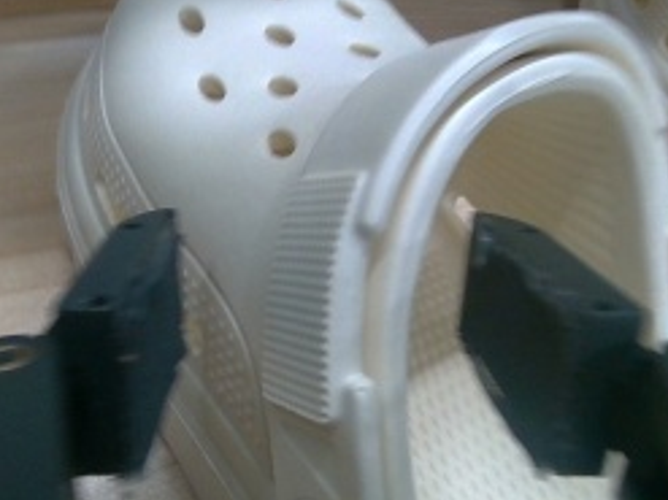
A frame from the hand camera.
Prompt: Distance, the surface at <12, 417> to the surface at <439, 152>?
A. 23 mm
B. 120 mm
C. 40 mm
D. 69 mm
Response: D.

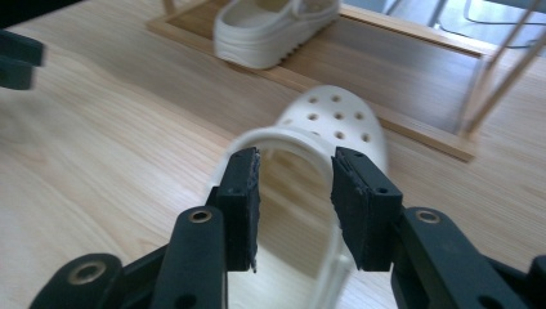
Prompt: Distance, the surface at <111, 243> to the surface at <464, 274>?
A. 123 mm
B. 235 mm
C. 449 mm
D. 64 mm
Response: B.

